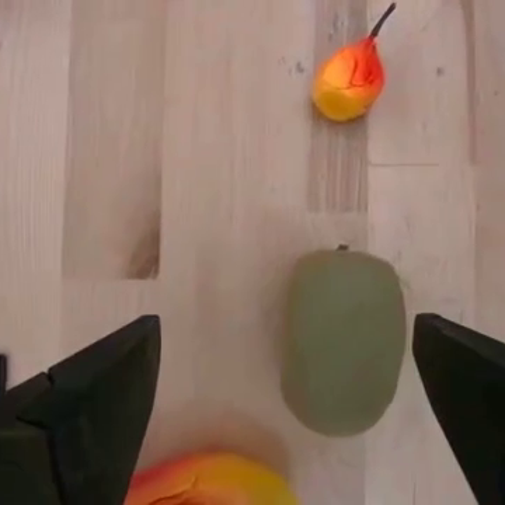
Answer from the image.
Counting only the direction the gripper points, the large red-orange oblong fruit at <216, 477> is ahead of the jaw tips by 0.035 meters.
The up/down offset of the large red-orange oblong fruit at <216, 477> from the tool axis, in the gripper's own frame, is 0.083 meters down.
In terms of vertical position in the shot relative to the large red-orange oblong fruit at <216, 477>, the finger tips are further up.
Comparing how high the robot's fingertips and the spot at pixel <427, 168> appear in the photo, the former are lower.
